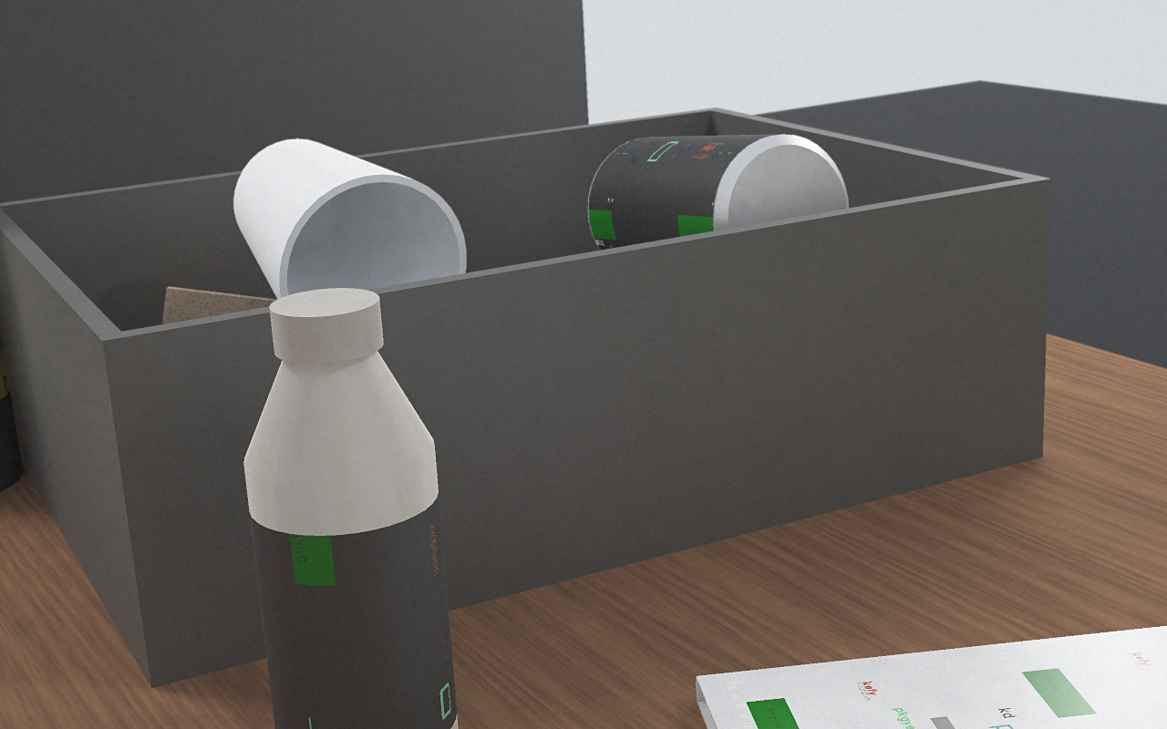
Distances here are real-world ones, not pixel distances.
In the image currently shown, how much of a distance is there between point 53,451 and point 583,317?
22.8cm

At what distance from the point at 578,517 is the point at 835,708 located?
5.78 inches

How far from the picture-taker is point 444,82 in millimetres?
1215

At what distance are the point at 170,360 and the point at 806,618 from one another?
23.1 cm

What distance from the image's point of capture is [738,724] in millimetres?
500

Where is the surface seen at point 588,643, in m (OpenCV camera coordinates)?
(0.002, 0.095, 0.576)

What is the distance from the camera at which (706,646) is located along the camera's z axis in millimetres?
570

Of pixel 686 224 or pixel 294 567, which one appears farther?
pixel 686 224

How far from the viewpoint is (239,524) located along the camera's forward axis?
56.2cm

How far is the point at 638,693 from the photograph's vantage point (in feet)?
1.774

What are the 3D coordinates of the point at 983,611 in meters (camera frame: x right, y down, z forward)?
(0.137, 0.085, 0.584)

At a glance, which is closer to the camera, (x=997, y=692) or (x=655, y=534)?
(x=997, y=692)

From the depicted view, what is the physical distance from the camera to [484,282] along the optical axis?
0.581 meters

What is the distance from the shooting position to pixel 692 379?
630 mm

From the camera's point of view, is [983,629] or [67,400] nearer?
[983,629]

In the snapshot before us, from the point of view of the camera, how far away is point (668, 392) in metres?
0.627

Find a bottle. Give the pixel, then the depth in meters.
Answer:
(347, 529), 0.457 meters

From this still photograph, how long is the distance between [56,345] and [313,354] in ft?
0.653
